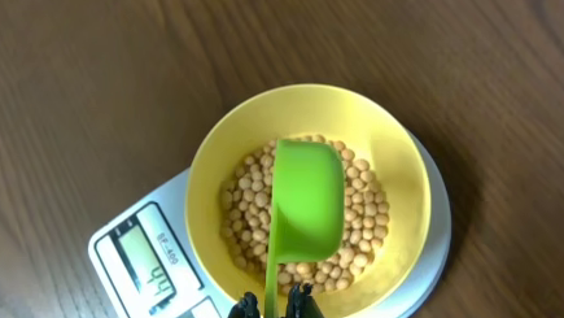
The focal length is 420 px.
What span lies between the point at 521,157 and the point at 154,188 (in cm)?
25.1

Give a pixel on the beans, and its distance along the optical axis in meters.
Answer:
[245, 200], 0.236 meters

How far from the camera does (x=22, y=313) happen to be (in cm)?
28.3

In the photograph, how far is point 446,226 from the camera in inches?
9.46

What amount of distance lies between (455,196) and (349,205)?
3.38 inches

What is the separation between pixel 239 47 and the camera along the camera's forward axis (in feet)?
1.070

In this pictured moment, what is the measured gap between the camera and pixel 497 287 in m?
0.261

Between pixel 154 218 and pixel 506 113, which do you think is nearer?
pixel 154 218

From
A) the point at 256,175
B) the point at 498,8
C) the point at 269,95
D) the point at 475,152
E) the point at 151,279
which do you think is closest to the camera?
the point at 269,95

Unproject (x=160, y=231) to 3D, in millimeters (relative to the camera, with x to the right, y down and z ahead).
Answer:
(-80, 47, 268)

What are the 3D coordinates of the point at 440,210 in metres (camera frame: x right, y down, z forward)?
(0.089, 0.030, 0.241)

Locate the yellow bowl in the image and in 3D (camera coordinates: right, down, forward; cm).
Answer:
(402, 175), at (6.1, 0.9, 21.8)

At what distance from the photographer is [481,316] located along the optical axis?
0.257 meters

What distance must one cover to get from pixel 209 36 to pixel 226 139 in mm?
136

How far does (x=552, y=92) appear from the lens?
293 mm

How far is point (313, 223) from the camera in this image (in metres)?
0.122

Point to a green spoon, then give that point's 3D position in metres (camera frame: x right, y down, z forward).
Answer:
[307, 200], at (0.007, 0.012, 0.123)

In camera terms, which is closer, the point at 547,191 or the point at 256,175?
the point at 256,175

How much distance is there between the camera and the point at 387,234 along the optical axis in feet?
0.759

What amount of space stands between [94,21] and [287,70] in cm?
16.9
